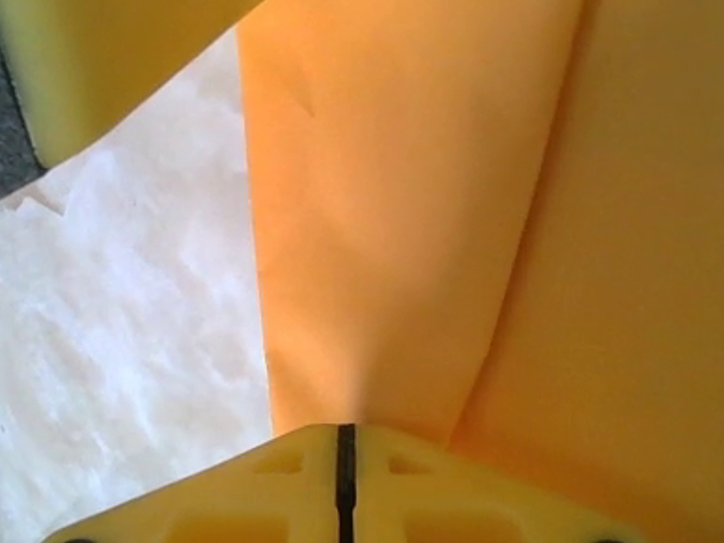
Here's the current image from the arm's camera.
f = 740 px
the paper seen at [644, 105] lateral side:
Right.
